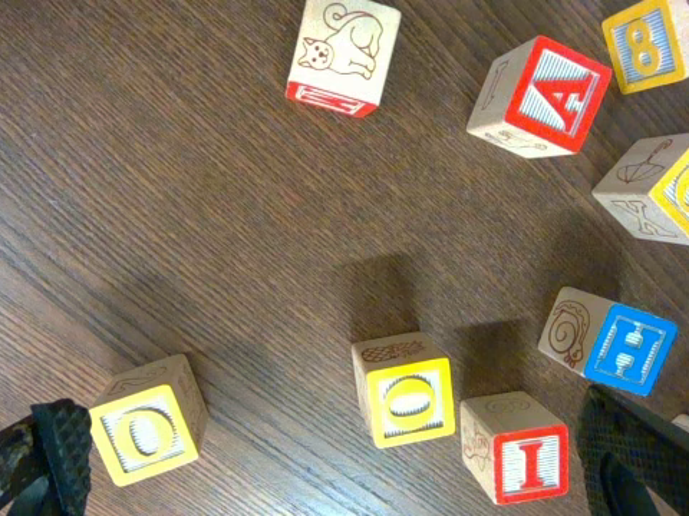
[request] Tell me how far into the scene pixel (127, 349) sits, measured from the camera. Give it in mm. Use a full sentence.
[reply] The z-distance from the camera to pixel (127, 349) is 181mm.
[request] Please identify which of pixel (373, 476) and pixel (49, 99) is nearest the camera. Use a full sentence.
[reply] In the comparison between pixel (373, 476) and pixel (49, 99), the closer to the camera is pixel (49, 99).
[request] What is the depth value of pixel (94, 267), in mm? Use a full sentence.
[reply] The photo places pixel (94, 267) at a depth of 175mm.
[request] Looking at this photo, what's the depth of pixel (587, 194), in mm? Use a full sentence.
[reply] The photo places pixel (587, 194) at a depth of 204mm.
